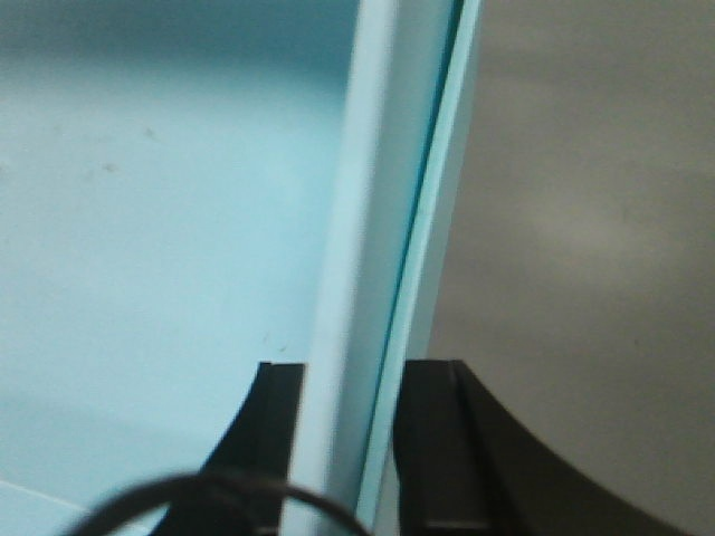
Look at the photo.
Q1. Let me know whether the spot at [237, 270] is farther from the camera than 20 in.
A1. no

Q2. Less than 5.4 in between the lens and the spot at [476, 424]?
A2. yes

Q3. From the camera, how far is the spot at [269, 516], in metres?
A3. From the lens, the spot at [269, 516] is about 0.074 m away.

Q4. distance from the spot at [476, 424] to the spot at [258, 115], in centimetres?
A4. The spot at [476, 424] and the spot at [258, 115] are 13.9 cm apart.

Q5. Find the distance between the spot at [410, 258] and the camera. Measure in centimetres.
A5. From the viewpoint of this photo, the spot at [410, 258] is 13.0 cm away.

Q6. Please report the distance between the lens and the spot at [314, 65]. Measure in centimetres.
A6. Seen from the camera, the spot at [314, 65] lies at a depth of 19.1 cm.

